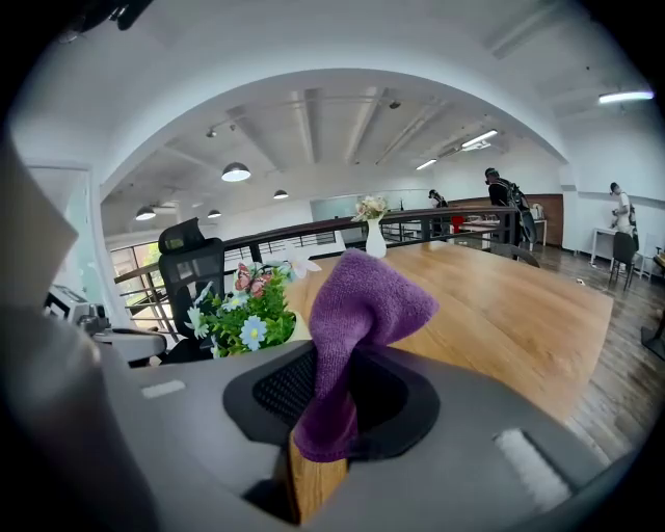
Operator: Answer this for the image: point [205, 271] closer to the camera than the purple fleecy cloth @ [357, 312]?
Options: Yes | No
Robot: No
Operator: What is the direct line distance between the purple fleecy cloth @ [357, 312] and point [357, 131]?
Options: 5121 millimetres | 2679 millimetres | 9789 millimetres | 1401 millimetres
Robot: 5121 millimetres
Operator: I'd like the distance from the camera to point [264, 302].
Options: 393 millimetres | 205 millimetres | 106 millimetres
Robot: 205 millimetres
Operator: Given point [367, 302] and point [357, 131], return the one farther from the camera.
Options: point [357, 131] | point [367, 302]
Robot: point [357, 131]
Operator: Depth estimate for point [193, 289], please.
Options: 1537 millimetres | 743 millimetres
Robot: 743 millimetres
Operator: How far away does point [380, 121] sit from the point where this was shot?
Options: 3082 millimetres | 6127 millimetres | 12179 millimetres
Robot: 3082 millimetres
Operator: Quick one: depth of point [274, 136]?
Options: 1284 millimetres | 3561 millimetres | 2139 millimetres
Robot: 3561 millimetres
